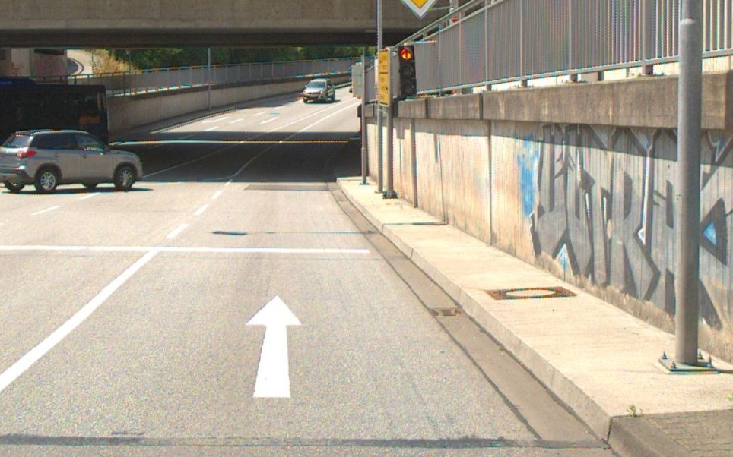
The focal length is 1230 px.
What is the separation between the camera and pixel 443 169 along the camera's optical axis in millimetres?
21385

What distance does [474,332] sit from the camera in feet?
33.2

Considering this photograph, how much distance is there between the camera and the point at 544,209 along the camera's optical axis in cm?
1343

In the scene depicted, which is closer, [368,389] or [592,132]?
[368,389]

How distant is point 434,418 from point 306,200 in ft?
79.2

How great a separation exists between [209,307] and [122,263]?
13.9 ft

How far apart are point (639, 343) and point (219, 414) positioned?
3.08 m

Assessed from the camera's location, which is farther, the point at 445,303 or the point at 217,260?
the point at 217,260

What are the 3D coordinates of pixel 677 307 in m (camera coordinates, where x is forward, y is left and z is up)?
(8.77, -2.18, -0.52)

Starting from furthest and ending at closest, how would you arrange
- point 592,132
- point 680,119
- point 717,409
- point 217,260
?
point 217,260 > point 592,132 > point 680,119 > point 717,409

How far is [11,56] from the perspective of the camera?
6353 centimetres

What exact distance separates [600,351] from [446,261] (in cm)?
620

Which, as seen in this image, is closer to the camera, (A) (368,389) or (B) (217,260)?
(A) (368,389)

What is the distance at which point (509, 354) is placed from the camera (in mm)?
9095

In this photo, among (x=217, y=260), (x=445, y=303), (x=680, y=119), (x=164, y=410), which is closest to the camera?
(x=164, y=410)

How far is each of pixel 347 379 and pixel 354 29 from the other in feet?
121

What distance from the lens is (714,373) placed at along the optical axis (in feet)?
24.3

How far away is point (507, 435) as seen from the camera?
22.0ft

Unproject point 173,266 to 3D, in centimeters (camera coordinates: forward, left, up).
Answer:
(1495, 235, -44)

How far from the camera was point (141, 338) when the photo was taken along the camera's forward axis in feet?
31.2

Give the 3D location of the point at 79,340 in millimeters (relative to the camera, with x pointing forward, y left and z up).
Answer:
(9322, 2182, -814)

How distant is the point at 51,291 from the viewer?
12.5 meters

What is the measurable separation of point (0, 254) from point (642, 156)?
9.61 meters
